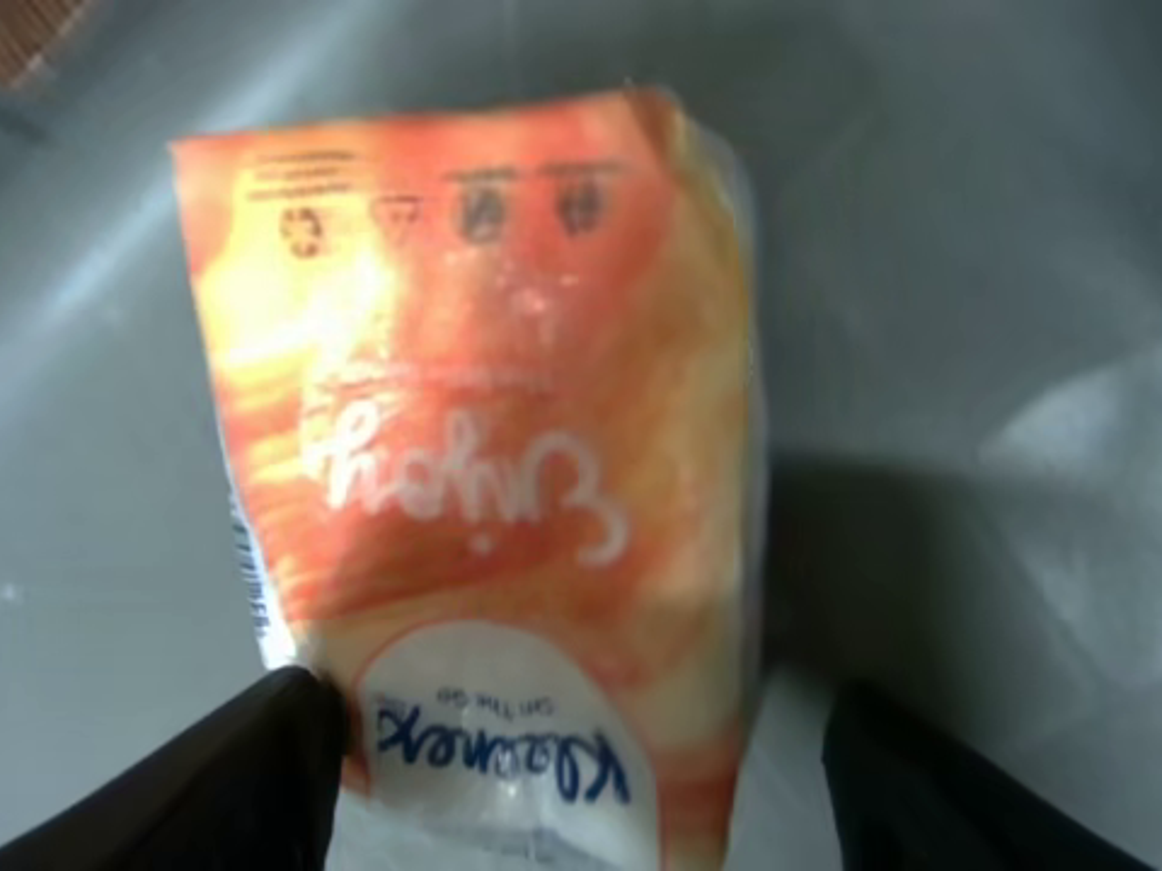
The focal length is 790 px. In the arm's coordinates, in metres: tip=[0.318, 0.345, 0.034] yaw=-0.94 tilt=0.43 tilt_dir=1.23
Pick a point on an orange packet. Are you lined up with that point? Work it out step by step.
Orange packet: at (473, 286)
Where the gripper would land: (573, 716)
Gap right in the image ≈ -0.004 m
Gap up in the image ≈ 0.050 m
Image right, in the arm's axes = (cos(yaw), sin(yaw)) = (cos(-0.94), sin(-0.94)) = (0.590, -0.808)
Image up, in the arm's axes = (-sin(yaw), cos(yaw)) = (0.808, 0.590)
Move = gap right * image right + gap up * image up = -0.004 * (0.590, -0.808) + 0.050 * (0.808, 0.590) = (0.038, 0.033) m
New position = tip + move = (0.318, 0.345) + (0.038, 0.033) = (0.356, 0.378) m
Distance to move = sqrt(0.038^2 + 0.033^2) = 0.050 m
Lined up (within 0.02 m)? 0.050 >= 0.02, so no
